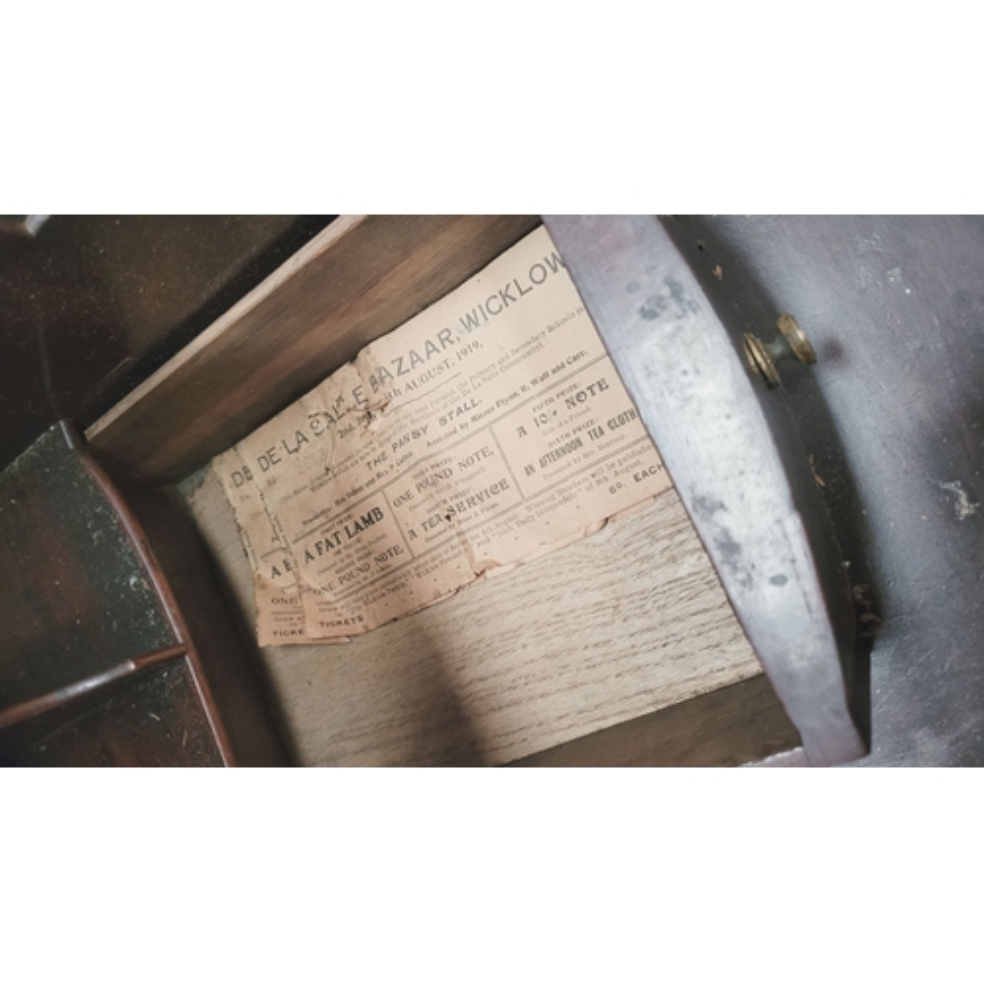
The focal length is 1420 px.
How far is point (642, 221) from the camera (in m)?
0.365
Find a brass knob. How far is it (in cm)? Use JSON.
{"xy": [778, 349], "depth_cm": 38.3}
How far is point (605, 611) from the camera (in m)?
0.452
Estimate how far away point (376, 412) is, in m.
0.470
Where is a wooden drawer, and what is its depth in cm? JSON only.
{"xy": [489, 642], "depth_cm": 47.0}
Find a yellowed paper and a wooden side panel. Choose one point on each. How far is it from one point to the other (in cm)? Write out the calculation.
Yellowed paper: at (439, 457), depth ≈ 46.4 cm
Wooden side panel: at (296, 335), depth ≈ 44.3 cm
Difference in the image plane ≈ 5.8 cm
Depth difference = 46.4 − 44.3 = 2.1 cm
Distance = √(difference in the image plane² + depth difference²) = √(5.8² + 2.1²) = 6.2 cm
